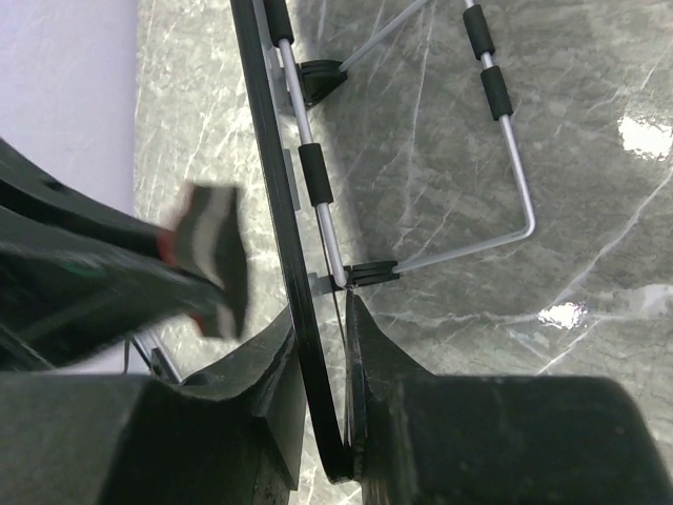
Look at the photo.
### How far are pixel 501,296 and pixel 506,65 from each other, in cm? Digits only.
12.3

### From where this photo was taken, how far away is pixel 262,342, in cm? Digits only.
9.7

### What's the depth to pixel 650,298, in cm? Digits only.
17.8

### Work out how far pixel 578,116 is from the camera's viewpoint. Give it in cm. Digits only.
19.2

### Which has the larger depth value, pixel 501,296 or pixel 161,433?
pixel 501,296

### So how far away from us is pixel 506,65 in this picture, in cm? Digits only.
21.4

